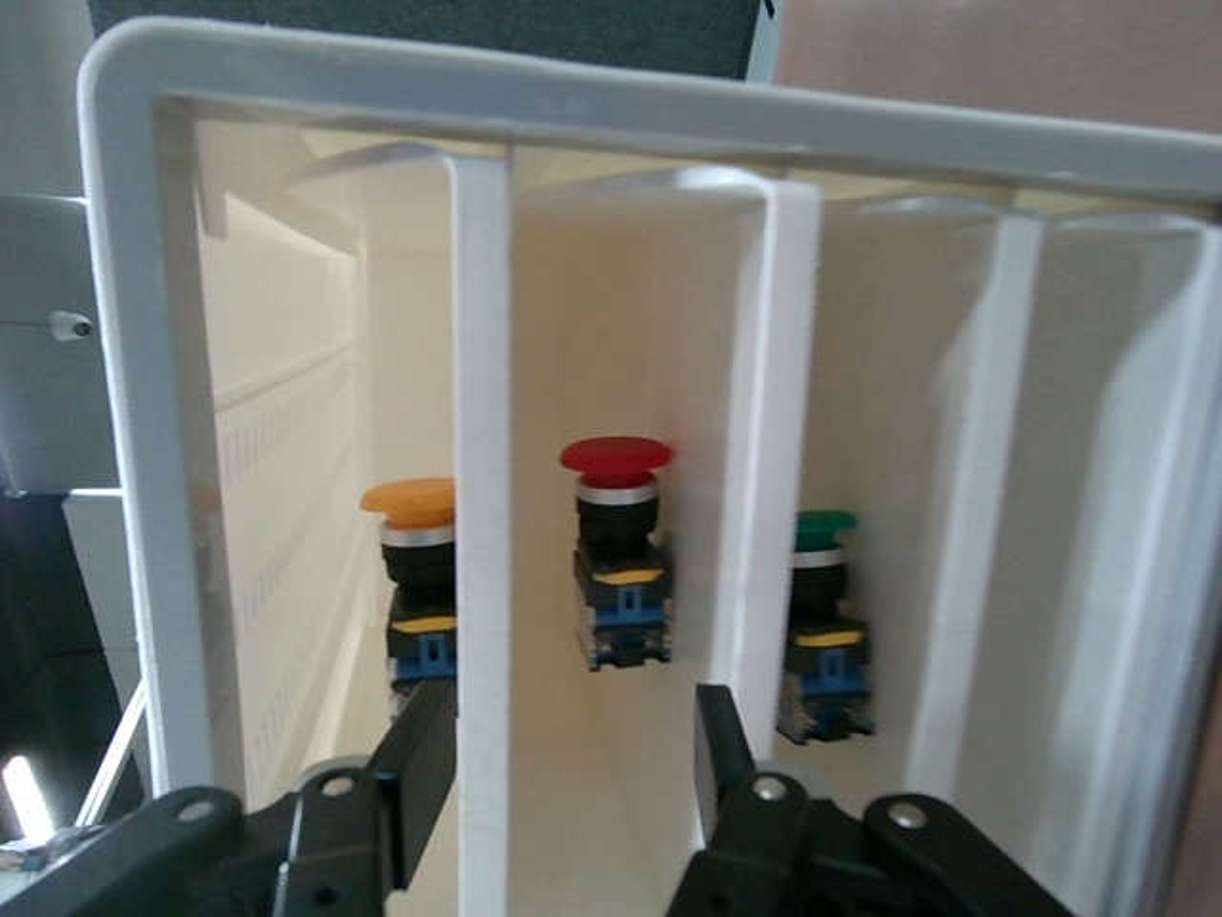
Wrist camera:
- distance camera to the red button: 10 inches
